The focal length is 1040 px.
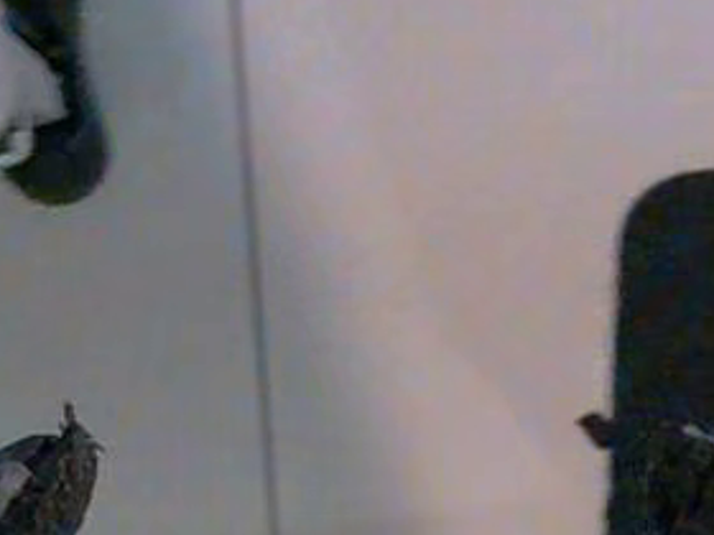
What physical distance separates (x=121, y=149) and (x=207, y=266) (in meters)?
0.086

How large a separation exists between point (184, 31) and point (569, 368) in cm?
31.5

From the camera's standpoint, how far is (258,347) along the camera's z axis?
25.22 inches

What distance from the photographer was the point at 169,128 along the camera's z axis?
0.598 meters

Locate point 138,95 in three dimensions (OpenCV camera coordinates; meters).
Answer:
(-0.125, -0.098, 0.591)

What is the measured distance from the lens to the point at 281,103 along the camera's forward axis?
604 millimetres

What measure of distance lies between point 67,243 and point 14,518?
0.541 metres

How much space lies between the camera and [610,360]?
2.195ft

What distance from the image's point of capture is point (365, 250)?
2.079 ft

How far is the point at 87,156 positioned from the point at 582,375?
0.336 m

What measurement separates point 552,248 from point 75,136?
0.291m

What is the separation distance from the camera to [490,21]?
610 millimetres

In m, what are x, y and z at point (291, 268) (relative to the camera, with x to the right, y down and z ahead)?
(-0.040, 0.001, 0.630)

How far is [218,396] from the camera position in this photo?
25.37 inches

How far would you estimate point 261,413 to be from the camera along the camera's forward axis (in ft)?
2.139

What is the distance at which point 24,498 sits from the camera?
8.7 cm

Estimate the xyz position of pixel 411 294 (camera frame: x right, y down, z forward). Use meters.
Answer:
(0.033, 0.017, 0.644)
